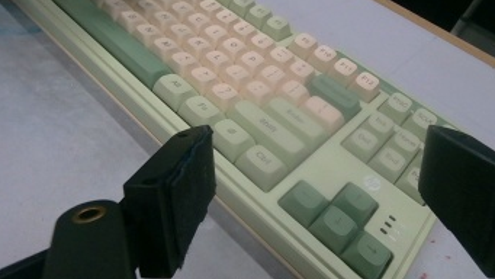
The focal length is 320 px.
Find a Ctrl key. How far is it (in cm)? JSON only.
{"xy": [260, 164], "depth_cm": 15.8}
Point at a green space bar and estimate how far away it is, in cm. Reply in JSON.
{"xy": [142, 63], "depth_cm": 18.8}
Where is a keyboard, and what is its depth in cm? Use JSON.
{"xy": [199, 60], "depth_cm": 20.9}
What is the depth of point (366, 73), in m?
0.223
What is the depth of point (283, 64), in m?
0.218
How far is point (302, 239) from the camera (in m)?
0.143
